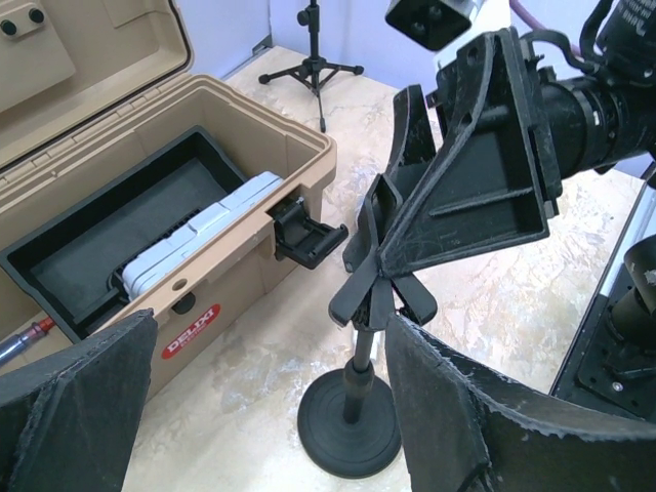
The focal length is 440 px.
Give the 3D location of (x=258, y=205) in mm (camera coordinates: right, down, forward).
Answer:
(-65, -38, 407)

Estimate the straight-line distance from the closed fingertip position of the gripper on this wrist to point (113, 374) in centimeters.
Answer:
5.4

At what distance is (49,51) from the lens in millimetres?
426

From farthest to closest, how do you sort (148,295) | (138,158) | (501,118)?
1. (138,158)
2. (148,295)
3. (501,118)

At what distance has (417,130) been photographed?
10.92 inches

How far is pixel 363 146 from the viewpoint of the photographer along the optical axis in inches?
28.47

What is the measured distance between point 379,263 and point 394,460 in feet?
1.010

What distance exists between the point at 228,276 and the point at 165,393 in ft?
0.521

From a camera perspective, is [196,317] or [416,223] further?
[196,317]

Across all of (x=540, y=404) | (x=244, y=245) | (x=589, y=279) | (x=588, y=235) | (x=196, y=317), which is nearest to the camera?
(x=540, y=404)

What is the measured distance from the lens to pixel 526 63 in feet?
0.695

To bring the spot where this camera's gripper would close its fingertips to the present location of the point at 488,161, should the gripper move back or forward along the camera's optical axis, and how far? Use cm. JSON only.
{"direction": "forward", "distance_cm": 6.3}

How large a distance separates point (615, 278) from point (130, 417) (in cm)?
60.4

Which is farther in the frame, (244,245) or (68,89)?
(68,89)

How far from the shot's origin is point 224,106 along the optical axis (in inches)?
20.93

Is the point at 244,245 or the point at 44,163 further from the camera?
the point at 44,163

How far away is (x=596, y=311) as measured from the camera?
0.536 m

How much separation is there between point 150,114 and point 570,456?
1.783 ft

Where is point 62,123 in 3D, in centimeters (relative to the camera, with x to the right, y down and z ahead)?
(-29.2, -13.5, 46.0)

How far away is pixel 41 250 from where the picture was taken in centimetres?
46.4

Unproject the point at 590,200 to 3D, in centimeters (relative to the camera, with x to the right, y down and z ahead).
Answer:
(37.1, -6.5, 65.0)

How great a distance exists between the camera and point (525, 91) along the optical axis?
0.672 ft

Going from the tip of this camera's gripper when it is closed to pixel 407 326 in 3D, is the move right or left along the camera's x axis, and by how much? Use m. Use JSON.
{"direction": "right", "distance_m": 0.042}

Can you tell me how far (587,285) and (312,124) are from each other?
1.550 ft

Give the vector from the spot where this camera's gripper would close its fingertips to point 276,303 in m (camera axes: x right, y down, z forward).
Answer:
(-0.046, 0.046, 0.397)

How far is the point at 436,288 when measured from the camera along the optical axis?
55.9 centimetres

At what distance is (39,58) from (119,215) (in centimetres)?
18.7
